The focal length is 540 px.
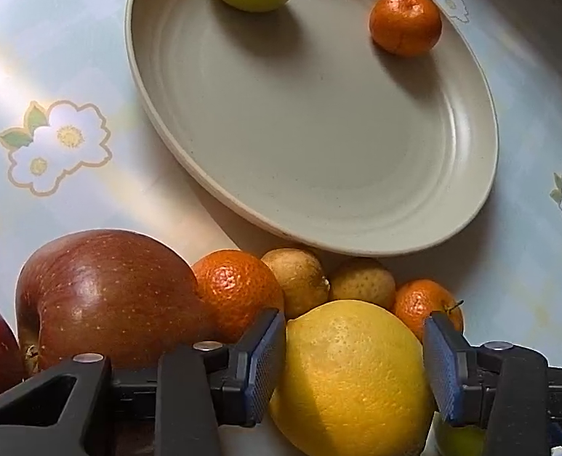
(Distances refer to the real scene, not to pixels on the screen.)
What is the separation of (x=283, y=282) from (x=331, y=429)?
0.193 ft

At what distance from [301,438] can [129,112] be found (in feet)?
0.467

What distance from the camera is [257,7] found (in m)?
0.244

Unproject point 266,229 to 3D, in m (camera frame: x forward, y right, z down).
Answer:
(0.201, -0.005, 0.000)

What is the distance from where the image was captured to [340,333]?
0.157 m

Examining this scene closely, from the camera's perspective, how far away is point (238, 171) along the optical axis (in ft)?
0.723

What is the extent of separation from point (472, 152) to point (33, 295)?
0.734 feet

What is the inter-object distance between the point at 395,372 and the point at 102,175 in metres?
0.128

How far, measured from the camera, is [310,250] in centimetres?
21.7

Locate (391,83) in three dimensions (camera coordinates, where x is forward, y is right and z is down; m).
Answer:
(0.281, 0.059, -0.078)

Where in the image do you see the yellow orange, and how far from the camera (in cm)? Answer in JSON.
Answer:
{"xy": [355, 385], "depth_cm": 14.9}

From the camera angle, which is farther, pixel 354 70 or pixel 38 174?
pixel 354 70

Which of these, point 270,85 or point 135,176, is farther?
point 270,85

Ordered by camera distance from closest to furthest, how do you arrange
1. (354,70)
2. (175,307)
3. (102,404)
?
(102,404)
(175,307)
(354,70)

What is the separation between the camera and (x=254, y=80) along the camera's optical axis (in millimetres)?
243

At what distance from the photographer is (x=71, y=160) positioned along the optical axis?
19.6cm

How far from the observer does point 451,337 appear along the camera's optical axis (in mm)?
122

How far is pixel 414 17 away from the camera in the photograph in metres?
0.267
